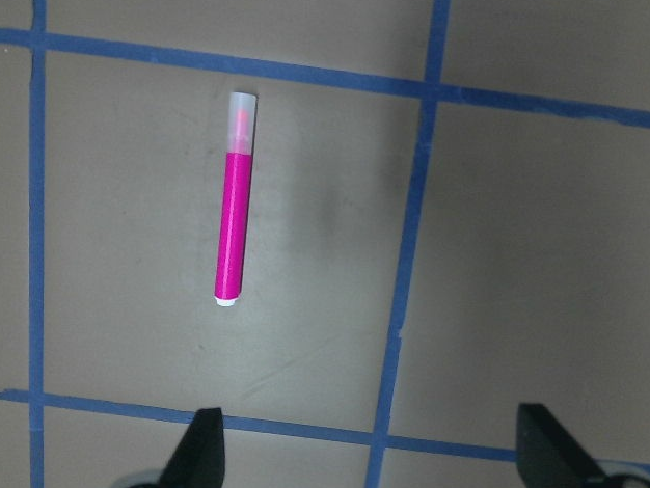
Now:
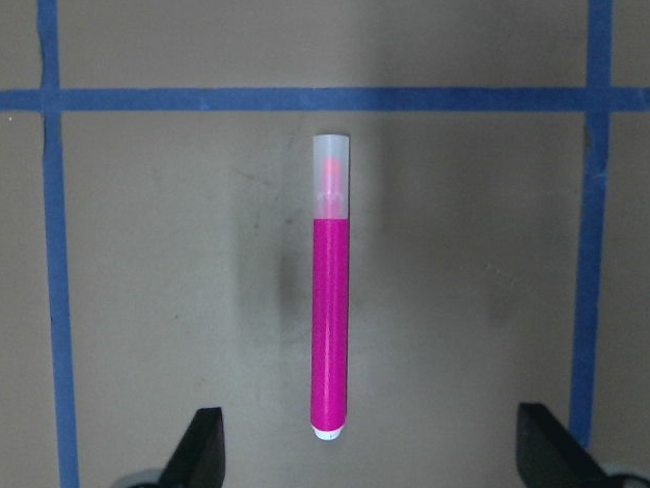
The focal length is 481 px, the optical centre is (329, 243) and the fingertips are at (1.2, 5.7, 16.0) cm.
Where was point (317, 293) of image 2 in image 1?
[225, 203]
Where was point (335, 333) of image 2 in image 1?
[236, 231]
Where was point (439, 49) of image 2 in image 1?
[326, 40]
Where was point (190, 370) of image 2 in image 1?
[131, 251]
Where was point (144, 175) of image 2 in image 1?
[106, 106]
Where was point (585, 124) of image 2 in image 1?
[420, 107]
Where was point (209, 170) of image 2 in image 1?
[155, 108]
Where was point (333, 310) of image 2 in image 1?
[235, 216]
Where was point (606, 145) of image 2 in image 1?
[433, 125]
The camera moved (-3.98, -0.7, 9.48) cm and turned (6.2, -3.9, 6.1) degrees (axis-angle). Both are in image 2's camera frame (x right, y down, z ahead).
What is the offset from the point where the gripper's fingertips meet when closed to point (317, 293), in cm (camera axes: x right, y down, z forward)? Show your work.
Same point in image 1: (225, 203)
Lens distortion: small
Corrected for the turn = (225, 203) rotated by (-6.2, 3.9, -6.1) degrees = (258, 265)
Disparity in x = 258 - 317 = -59 px
Pixels from centre = 258 - 329 = -71 px
Depth = (focal length * move right - pixels from centre * move ahead) / disparity = (481 * (-3.98) - (-71) * 9.48) / (-59) = (-1914.38 - (-673.08)) / (-59) = -1241.3 / (-59) = 21.0 cm
Right of the camera = (x - centre x) * depth / focal length = (317 - 329) * 21.0 / 481 = -0.5 cm
Down from the camera = (y - centre y) * depth / focal length = (293 - 243) * 21.0 / 481 = 2.2 cm
From the fingertips = (right, down, depth) - fingertips = (-0.5, 2.2, 21.0) - (1.2, 5.7, 16.0) = (-1.7, -3.5, 5.0) cm
Between the fingers? no
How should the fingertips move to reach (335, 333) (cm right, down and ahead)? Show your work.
Same point in image 1: (236, 231)
Lens distortion: small
Corrected for the turn = (236, 231) rotated by (-6.2, 3.9, -6.1) degrees = (271, 291)
Disparity in x = 271 - 335 = -64 px
Pixels from centre = 271 - 329 = -58 px
Depth = (focal length * move right - pixels from centre * move ahead) / disparity = (481 * (-3.98) - (-58) * 9.48) / (-64) = (-1914.38 - (-549.84)) / (-64) = -1364.54 / (-64) = 21.3 cm
Right of the camera = (x - centre x) * depth / focal length = (335 - 329) * 21.3 / 481 = 0.3 cm
Down from the camera = (y - centre y) * depth / focal length = (333 - 243) * 21.3 / 481 = 4.0 cm
From the fingertips = (right, down, depth) - fingertips = (0.3, 4.0, 21.3) - (1.2, 5.7, 16.0) = (-0.9, -1.7, 5.3) cm
Between the fingers? no
